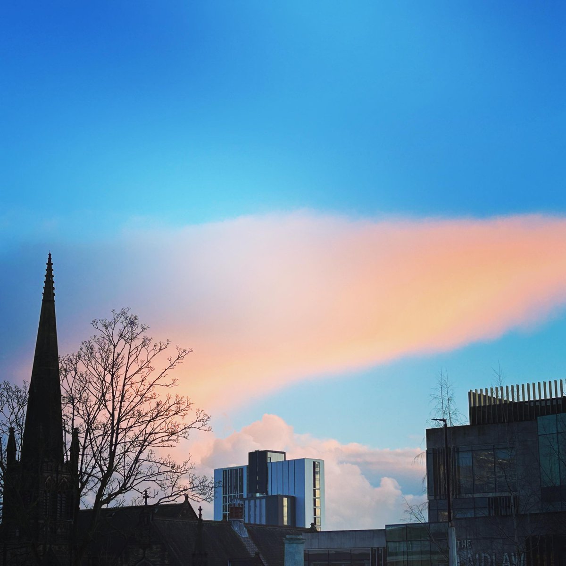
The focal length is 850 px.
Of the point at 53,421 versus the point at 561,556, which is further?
the point at 53,421

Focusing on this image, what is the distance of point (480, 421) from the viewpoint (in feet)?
194

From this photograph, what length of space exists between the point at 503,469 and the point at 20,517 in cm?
2842

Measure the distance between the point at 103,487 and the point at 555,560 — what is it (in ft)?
83.6

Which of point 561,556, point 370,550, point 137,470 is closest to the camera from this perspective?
point 137,470

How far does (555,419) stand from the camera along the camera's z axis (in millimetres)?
49719

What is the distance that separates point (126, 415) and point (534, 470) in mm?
27232

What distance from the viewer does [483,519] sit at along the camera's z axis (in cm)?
5056

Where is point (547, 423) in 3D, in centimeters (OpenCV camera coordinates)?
(1565, 832, 5022)

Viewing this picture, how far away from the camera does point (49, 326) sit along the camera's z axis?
73.4 metres

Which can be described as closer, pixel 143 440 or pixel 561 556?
pixel 143 440

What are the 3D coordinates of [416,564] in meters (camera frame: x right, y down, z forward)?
(8.79, 18.52, 55.84)

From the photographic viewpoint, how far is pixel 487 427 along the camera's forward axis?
54719 millimetres

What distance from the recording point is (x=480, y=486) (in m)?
54.7

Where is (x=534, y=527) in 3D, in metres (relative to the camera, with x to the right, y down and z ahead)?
(13.71, 13.30, 46.28)

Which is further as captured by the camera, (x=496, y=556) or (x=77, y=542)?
(x=496, y=556)

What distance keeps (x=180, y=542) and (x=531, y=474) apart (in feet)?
118

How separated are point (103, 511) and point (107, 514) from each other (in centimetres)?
65

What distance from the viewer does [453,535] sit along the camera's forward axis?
35438 mm

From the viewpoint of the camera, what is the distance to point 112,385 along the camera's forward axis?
122 ft

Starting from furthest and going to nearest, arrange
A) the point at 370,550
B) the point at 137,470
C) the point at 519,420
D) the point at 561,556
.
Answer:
the point at 370,550
the point at 519,420
the point at 561,556
the point at 137,470

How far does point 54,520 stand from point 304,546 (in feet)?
68.6

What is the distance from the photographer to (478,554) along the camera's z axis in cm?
4959
